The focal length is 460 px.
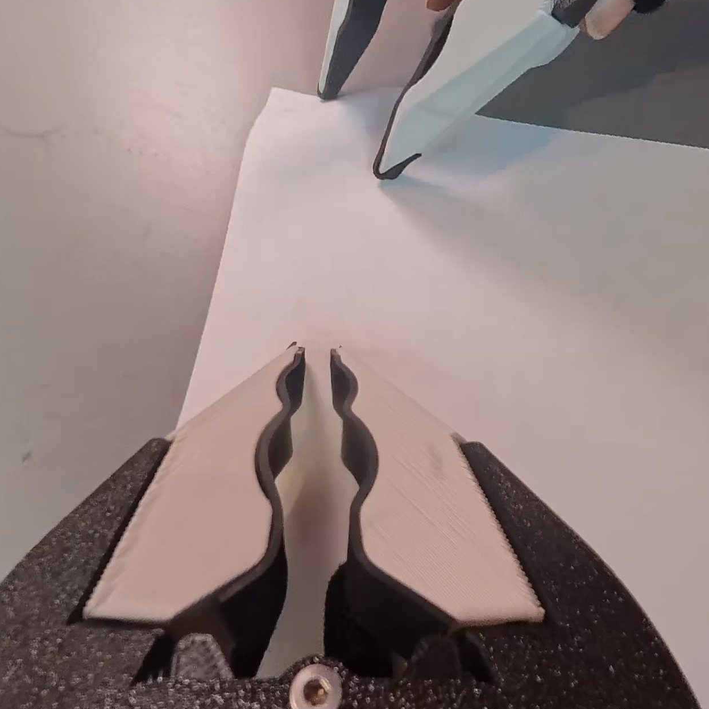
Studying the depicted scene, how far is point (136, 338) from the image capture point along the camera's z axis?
15.5cm

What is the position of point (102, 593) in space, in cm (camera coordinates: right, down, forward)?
(-3.7, 3.5, 6.1)

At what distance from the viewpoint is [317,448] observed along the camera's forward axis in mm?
148

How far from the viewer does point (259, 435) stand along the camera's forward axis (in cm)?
9.4

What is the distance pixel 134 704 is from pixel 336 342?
0.401ft

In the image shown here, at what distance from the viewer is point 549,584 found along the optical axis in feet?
0.221

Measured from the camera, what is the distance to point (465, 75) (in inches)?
5.53

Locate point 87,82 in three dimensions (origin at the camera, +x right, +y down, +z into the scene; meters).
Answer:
(-0.104, -0.104, 0.182)

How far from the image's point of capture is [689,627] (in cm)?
13.8

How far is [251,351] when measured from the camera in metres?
0.156

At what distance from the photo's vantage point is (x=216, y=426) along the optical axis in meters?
0.097

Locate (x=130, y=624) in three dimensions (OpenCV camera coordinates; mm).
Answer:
(-31, 37, 58)

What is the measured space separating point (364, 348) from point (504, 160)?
90 millimetres

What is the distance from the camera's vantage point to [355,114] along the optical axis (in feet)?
0.606

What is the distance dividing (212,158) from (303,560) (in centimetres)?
14.7
